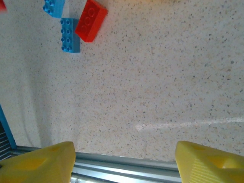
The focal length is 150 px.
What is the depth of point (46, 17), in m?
0.33
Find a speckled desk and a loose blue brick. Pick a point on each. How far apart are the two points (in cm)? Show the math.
Speckled desk: at (171, 76), depth ≈ 22.7 cm
Loose blue brick: at (71, 35), depth ≈ 28.4 cm
Gap in the image plane ≈ 19.3 cm
Depth gap = 28.4 − 22.7 = 5.7 cm
Total distance = √(gap in the image plane² + depth gap²) = √(19.3² + 5.7²) = 20.1 cm
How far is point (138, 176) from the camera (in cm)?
32.0
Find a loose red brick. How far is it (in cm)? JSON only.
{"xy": [90, 20], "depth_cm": 24.9}
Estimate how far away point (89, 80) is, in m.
0.32
